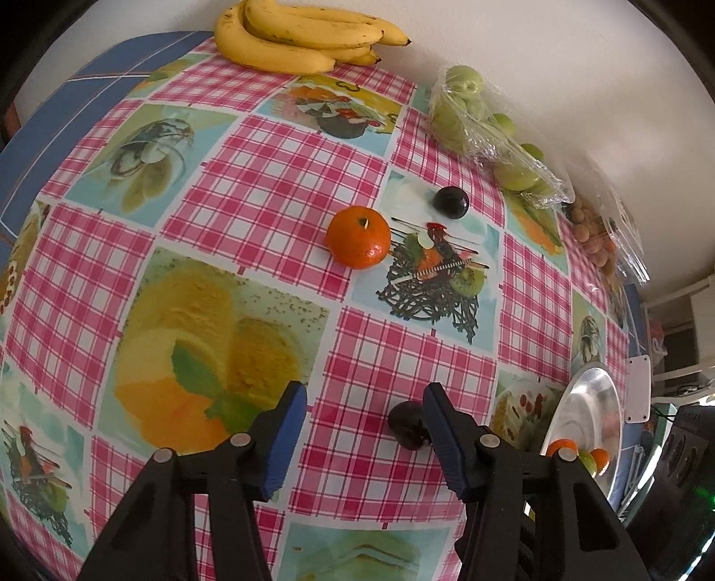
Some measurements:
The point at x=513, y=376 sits 19.2 centimetres from the camera.
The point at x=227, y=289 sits 13.8 centimetres from the camera.
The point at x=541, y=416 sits 19.7 centimetres from the camera.
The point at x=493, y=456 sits 6.7 centimetres from the camera.
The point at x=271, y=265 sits 14.9 centimetres from the camera.
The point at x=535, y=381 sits 20.1 centimetres from the camera.
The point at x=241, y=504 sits 5.2 centimetres from the camera.
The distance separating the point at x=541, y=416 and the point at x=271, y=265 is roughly 25.1 centimetres.
